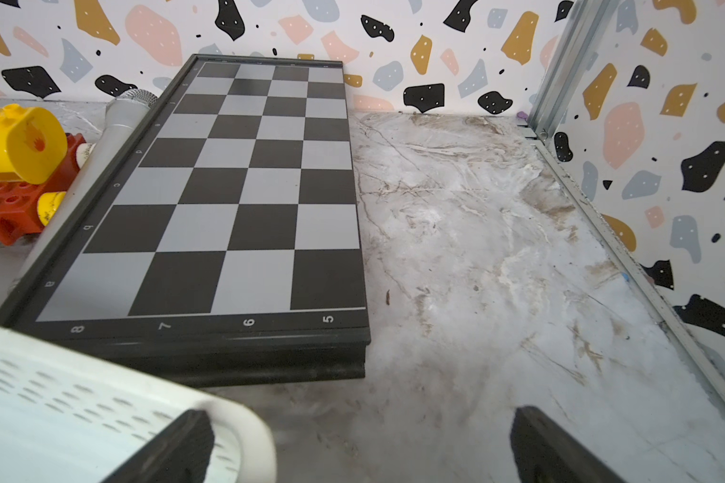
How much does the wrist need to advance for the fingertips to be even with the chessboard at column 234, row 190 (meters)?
0.153
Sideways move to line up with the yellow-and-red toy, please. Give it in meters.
left by 0.235
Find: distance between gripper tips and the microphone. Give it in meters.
0.305
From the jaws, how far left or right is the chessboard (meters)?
left by 0.092
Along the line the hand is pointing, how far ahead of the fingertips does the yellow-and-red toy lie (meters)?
0.146
